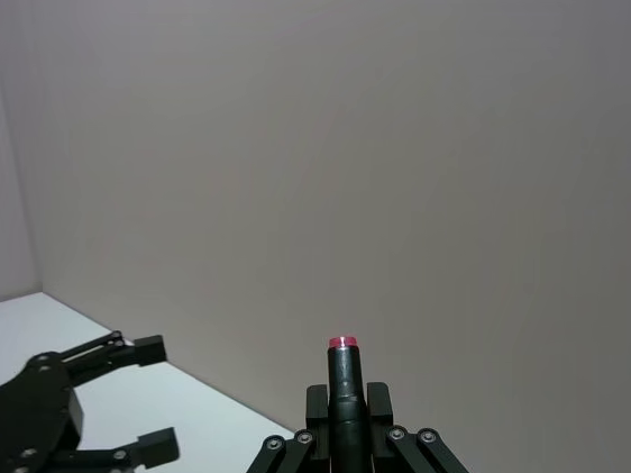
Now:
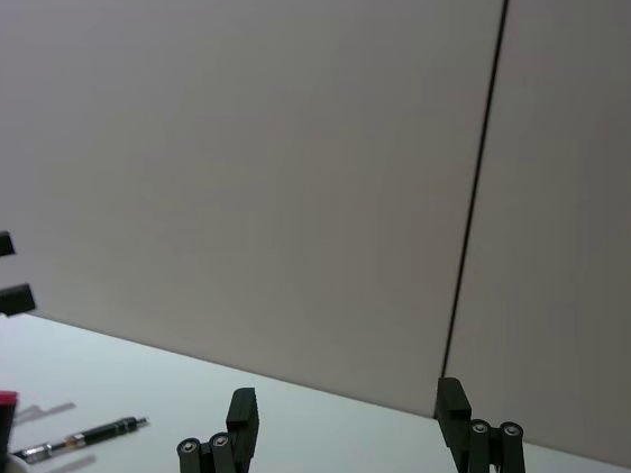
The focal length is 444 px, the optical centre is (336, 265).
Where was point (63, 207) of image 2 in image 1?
[220, 268]
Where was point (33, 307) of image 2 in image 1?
[173, 456]
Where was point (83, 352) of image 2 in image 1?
[226, 431]
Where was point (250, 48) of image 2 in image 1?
[463, 102]
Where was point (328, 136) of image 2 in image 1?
[571, 226]
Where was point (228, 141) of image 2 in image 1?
[417, 218]
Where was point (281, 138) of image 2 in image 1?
[494, 222]
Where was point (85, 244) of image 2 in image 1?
[238, 310]
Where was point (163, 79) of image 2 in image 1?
[341, 138]
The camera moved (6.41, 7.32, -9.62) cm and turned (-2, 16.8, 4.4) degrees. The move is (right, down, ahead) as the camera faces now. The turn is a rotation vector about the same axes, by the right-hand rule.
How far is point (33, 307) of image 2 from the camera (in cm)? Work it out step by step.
Same point in image 1: (173, 456)
Lens distortion: small
Corrected for the turn = (173, 456) rotated by (2, -16.8, -4.4) degrees = (25, 487)
Parallax in y = 487 - 307 = 180 px
Pixels from centre = 487 - 265 = 222 px
Depth = (focal length · move down - pixels from centre · move ahead) / parallax = (444 · 7.32 - 222 · (-9.62)) / 180 = (3250.08 - (-2135.64)) / 180 = 5385.72 / 180 = 29.9 cm
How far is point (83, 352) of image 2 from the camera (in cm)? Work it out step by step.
Same point in image 1: (226, 431)
Lens distortion: small
Corrected for the turn = (226, 431) rotated by (2, -16.8, -4.4) degrees = (90, 447)
Parallax in y = 447 - 352 = 95 px
Pixels from centre = 447 - 265 = 182 px
Depth = (focal length · move down - pixels from centre · move ahead) / parallax = (444 · 7.32 - 182 · (-9.62)) / 95 = (3250.08 - (-1750.84)) / 95 = 5000.92 / 95 = 52.6 cm
